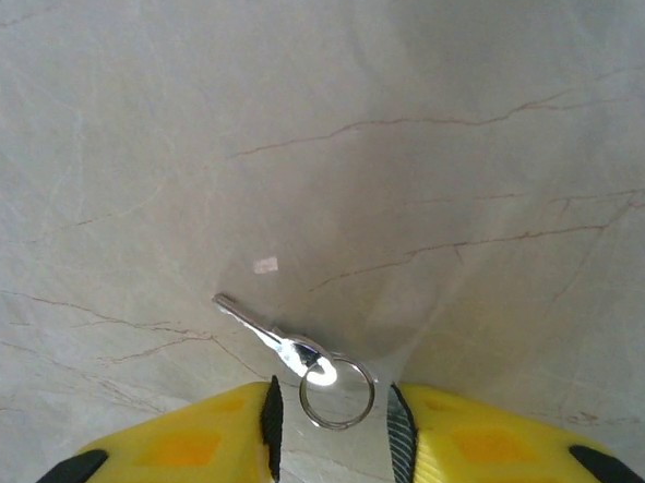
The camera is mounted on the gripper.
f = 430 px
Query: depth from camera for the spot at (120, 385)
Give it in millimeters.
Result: 122 millimeters.
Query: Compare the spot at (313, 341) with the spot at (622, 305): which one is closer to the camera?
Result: The spot at (622, 305).
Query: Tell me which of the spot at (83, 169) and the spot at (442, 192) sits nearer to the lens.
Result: The spot at (442, 192).
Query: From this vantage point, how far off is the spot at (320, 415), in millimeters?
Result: 101 millimeters.
